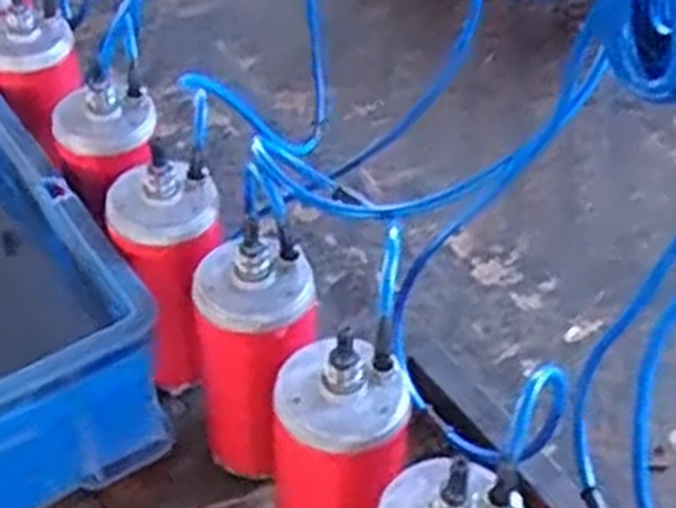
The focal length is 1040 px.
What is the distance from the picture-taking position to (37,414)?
2.060ft

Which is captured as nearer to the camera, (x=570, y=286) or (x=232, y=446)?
(x=232, y=446)

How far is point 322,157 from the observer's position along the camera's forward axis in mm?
957

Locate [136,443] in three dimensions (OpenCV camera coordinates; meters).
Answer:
(-0.140, 0.132, 0.718)

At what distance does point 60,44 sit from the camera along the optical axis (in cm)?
81.4

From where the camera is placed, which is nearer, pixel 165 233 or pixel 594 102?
pixel 165 233

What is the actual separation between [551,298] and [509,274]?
0.041 metres

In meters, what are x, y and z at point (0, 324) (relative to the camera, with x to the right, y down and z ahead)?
(-0.360, 0.076, 1.092)

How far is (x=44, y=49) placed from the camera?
0.818 m

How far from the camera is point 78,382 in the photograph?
0.636m

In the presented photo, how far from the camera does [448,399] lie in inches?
31.08

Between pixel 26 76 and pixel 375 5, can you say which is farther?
pixel 375 5

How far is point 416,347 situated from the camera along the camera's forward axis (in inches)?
32.19

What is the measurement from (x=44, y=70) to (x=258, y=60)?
11.22 inches

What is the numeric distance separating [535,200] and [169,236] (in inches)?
15.74

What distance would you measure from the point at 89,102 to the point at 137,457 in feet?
0.838

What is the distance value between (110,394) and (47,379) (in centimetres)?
5.0

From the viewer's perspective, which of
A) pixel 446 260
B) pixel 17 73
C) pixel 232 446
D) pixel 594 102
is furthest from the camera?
pixel 594 102

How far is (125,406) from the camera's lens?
68.2cm

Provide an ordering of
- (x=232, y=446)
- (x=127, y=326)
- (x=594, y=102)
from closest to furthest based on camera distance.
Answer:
(x=127, y=326) → (x=232, y=446) → (x=594, y=102)

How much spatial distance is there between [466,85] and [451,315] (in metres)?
0.223

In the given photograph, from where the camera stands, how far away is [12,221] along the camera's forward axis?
1010 millimetres

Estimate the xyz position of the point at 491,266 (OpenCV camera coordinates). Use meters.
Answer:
(0.128, 0.011, 0.883)
